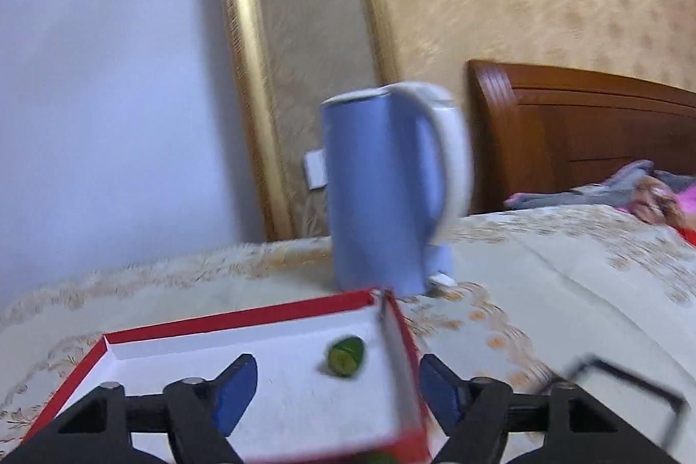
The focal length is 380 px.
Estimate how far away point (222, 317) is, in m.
0.372
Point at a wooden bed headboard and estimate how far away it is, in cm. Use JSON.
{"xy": [550, 128], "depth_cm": 95.3}
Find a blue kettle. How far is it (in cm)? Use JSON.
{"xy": [397, 142], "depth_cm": 37.3}
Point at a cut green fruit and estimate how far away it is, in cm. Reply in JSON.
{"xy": [346, 355], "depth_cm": 29.3}
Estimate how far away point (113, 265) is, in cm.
98.5
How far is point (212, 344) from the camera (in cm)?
37.3
